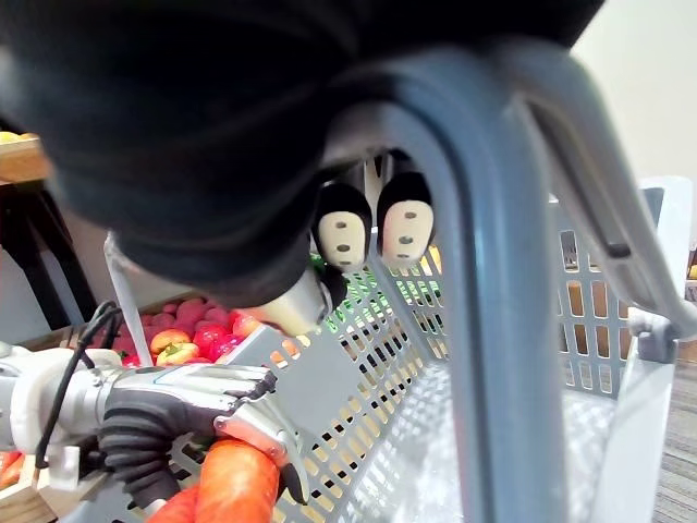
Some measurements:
(1) Estimate depth: the spot at pixel (335, 381). (Unit: cm)
Solution: 33.8 cm.
(2) Depth comparison between the spot at pixel (415, 379) and the spot at pixel (65, 379): which is farther?
Solution: The spot at pixel (415, 379).
(3) Measure how far the spot at pixel (335, 381) and the spot at pixel (615, 252) are from each other. (Unit: cm)
Solution: 28.3 cm.
(4) Which one is deeper in the image, the spot at pixel (615, 252) or the spot at pixel (402, 436)?
Solution: The spot at pixel (402, 436).
